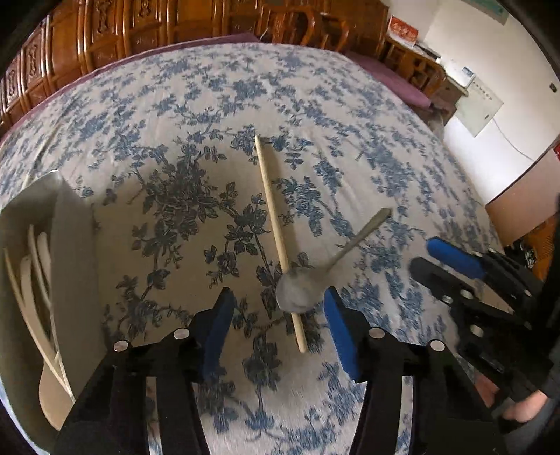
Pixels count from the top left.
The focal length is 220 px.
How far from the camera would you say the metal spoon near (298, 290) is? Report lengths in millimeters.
Approx. 131 millimeters.
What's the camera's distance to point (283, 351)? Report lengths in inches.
Approx. 5.0 inches.
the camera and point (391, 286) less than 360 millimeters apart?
Yes.
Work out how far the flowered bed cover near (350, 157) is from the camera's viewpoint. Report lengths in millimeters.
Approx. 215 millimeters.
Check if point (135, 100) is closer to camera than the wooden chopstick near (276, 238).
No.
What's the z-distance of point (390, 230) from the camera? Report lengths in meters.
Approx. 0.183 meters.
